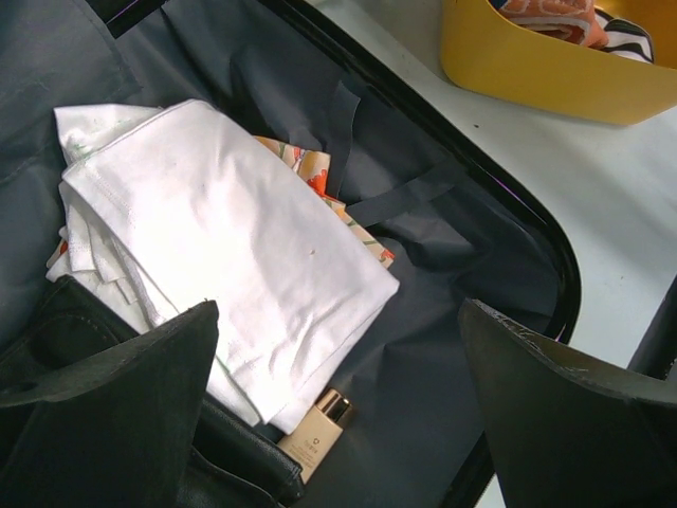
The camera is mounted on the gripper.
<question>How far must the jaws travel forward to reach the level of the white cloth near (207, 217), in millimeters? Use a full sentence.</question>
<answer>Measured along the approach axis, the fingertips are short of the white cloth near (207, 217) by 150 millimeters.</answer>
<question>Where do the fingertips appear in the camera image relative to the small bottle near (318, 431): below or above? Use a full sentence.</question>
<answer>In the camera image, the fingertips are above the small bottle near (318, 431).</answer>
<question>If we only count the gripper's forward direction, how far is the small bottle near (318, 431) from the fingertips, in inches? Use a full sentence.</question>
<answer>Looking down the gripper's axis, the fingertips are behind the small bottle near (318, 431) by 0.8 inches.</answer>
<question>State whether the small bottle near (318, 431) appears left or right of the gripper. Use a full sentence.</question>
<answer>Relative to my fingers, the small bottle near (318, 431) is on my left.</answer>
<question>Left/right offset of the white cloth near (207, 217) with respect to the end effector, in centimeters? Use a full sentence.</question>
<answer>Taken left-right from the claw, the white cloth near (207, 217) is located 10.7 centimeters left.</answer>
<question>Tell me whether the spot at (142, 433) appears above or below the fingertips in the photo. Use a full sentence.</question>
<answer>In the photo, the spot at (142, 433) is below the fingertips.</answer>
